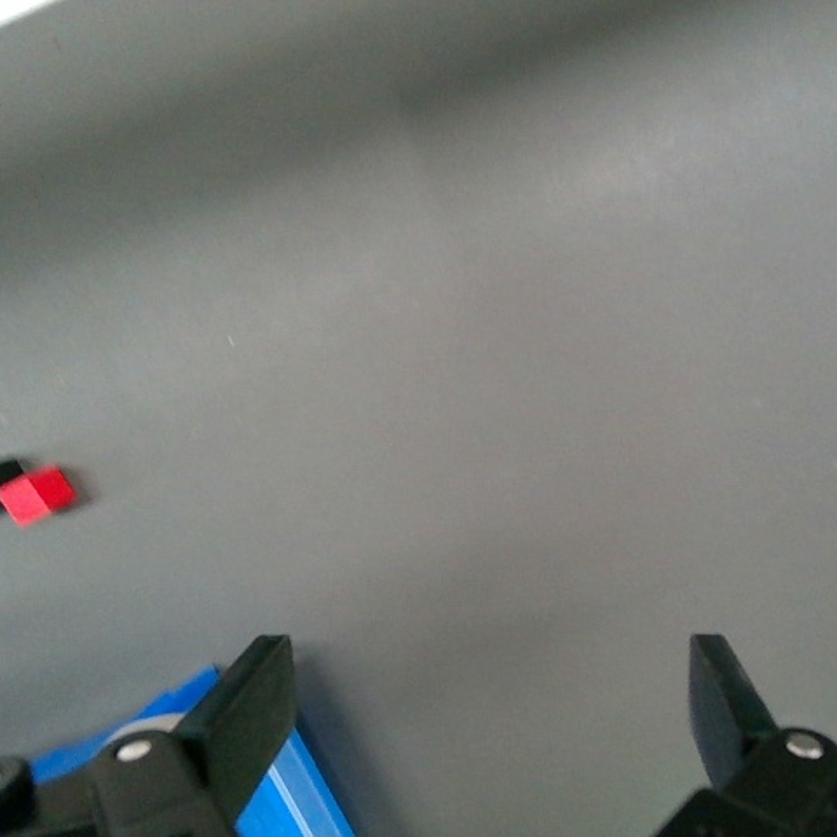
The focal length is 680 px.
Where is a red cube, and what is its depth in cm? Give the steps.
Location: (42, 492)
Edges: (26, 473), (47, 515)
Size in the image = sqrt((47 - 26)^2 + (515 - 473)^2) = 47 px
Actual size: about 4.2 cm
Depth = focal length * actual size / size in the image = 680 * 4.2 / 47 = 60.8 cm
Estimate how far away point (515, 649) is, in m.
0.611
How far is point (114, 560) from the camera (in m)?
0.630
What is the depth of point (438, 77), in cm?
53.6
